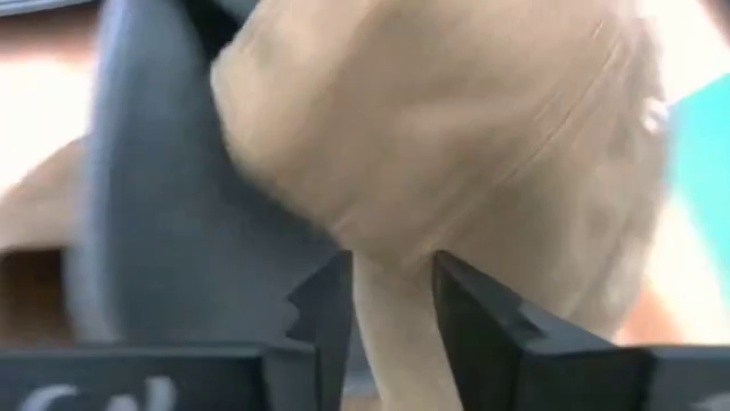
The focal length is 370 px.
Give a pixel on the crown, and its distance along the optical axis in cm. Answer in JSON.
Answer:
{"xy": [456, 127], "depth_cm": 10.1}

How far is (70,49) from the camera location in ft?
0.598

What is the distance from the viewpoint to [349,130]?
0.342 ft

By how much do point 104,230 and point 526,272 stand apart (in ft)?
0.572

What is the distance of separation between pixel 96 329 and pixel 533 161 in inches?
7.24

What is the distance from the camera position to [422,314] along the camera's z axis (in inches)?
4.74

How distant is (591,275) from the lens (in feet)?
0.411

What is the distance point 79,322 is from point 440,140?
0.171 meters

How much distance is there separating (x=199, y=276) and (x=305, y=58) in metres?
0.123

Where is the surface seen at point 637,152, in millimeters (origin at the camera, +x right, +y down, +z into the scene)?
(91, -17, 123)

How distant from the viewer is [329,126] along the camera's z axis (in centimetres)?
10.4

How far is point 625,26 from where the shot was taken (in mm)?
106

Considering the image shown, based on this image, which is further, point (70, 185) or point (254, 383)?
point (70, 185)

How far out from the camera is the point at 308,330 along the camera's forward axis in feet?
0.198

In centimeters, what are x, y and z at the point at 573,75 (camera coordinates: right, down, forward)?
(5.8, -3.5, 10.1)

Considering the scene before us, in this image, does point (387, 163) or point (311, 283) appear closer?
point (311, 283)

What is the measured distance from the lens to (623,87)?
110mm
